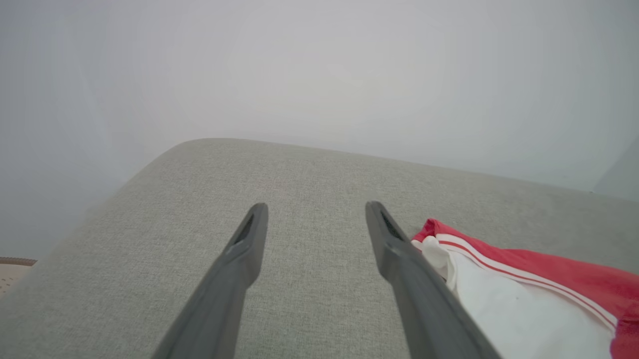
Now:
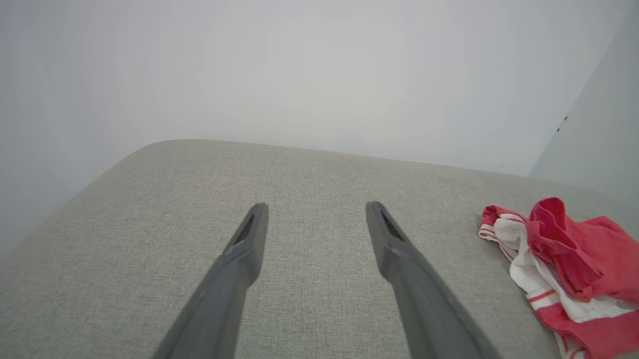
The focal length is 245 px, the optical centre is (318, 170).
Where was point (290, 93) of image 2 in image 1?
[328, 90]
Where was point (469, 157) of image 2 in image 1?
[527, 164]
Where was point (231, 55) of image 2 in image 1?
[267, 48]
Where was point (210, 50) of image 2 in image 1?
[245, 43]
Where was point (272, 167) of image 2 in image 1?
[309, 178]
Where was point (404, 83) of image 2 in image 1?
[460, 78]
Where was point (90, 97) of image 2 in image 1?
[126, 92]
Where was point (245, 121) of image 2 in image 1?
[279, 118]
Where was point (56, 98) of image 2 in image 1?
[93, 92]
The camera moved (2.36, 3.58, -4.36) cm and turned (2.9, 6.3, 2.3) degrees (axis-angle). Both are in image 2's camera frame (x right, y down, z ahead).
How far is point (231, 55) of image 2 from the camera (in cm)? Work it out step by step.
Same point in image 1: (267, 48)
Lens distortion: small
Without the rotation = (267, 48) rotated by (-2.9, -6.3, -2.3) degrees = (235, 62)
Disparity in y = 62 − 55 = 7 px, too small to triangulate
Depth ≈ 54.1 cm
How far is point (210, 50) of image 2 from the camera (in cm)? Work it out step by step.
Same point in image 1: (245, 43)
Lens distortion: small
Without the rotation = (245, 43) rotated by (-2.9, -6.3, -2.3) degrees = (212, 57)
Disparity in y = 57 − 50 = 7 px, too small to triangulate
Depth ≈ 53.3 cm
